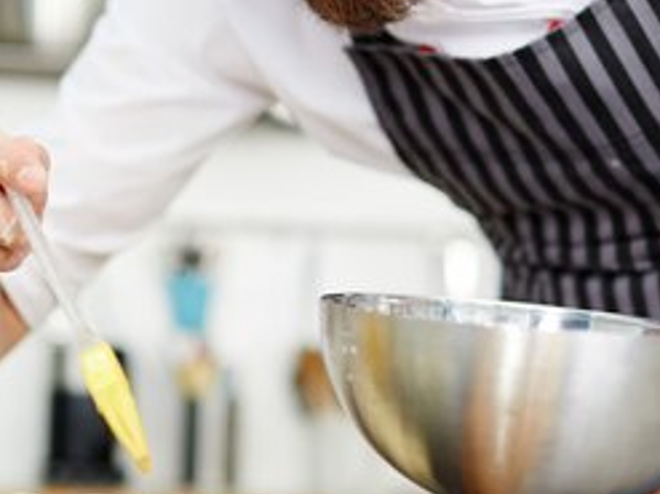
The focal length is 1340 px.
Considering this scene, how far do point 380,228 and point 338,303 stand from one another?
2.36m

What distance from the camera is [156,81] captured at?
1460mm

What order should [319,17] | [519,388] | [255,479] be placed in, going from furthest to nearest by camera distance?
[255,479]
[319,17]
[519,388]

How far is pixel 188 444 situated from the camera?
2.96 metres

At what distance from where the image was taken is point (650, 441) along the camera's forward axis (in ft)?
2.74

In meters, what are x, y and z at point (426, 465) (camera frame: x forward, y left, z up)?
(0.88, -0.06, -0.14)

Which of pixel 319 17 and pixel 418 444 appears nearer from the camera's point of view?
pixel 418 444

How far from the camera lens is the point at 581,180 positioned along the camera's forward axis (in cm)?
130

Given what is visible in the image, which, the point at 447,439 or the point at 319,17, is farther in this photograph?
the point at 319,17

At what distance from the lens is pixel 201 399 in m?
2.97

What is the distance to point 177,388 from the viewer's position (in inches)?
119

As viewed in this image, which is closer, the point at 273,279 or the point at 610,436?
the point at 610,436

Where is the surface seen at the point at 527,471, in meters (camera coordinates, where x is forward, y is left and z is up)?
(0.84, -0.12, -0.13)

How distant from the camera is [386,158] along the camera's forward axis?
148cm

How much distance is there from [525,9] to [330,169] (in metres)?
2.04

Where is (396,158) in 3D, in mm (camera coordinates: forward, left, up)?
(1450, -70, 94)

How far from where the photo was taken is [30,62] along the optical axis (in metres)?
2.79

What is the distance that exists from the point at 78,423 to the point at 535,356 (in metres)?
2.11

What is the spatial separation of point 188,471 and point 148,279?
17.4 inches

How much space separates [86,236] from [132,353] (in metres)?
1.55

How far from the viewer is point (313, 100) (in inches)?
55.6

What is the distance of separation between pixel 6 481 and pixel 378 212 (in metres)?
1.07

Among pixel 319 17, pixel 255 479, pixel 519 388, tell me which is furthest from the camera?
pixel 255 479
